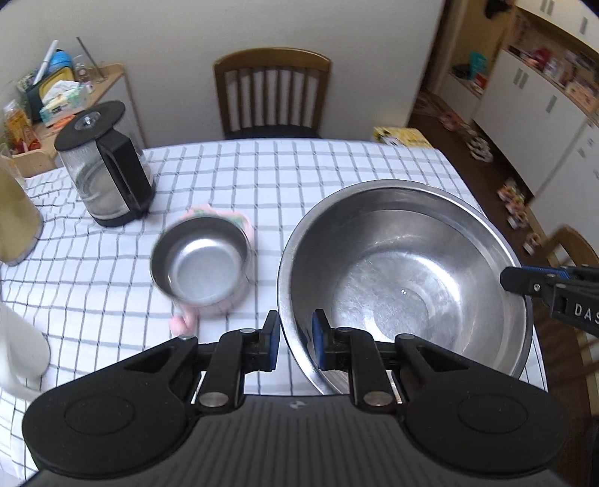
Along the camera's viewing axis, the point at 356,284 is 19.9 centimeters out.
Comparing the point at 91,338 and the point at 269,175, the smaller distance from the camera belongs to the point at 91,338.
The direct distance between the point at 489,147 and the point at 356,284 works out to 254.8 centimeters.
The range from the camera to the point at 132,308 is 33.6 centimeters.
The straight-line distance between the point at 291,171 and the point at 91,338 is 43.3 centimeters.
